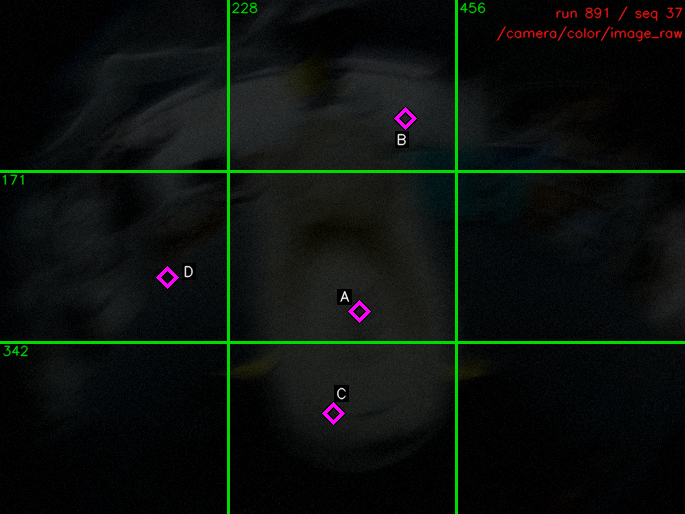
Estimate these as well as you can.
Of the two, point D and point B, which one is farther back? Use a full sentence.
Between point D and point B, the more distant from the lens is point B.
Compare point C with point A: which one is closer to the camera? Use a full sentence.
Between point C and point A, the lens is nearest to point C.
